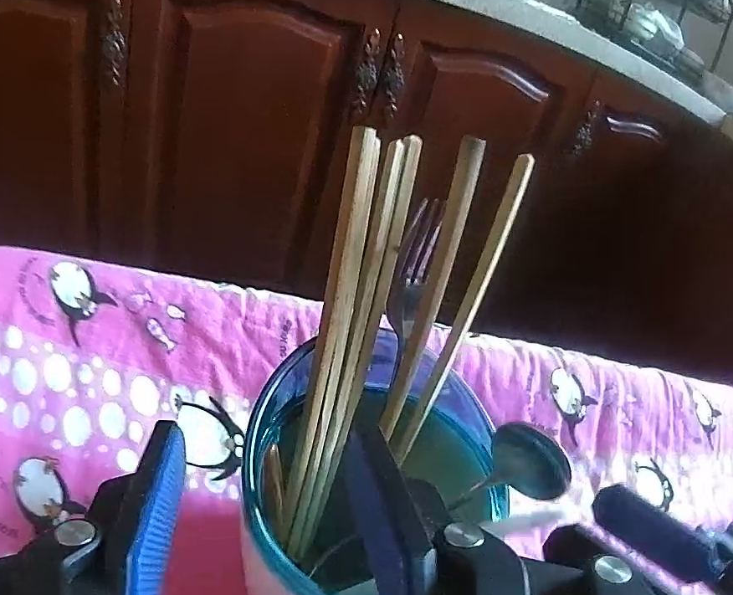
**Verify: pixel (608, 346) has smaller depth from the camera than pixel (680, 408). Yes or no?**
no

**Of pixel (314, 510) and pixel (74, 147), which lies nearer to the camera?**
pixel (314, 510)

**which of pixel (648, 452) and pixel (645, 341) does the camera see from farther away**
pixel (645, 341)

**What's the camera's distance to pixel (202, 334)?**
roughly 328 mm

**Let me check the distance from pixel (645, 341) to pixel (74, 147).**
roughly 1316 mm

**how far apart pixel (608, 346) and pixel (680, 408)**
roughly 946 mm

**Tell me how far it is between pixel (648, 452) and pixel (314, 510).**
roughly 333 mm

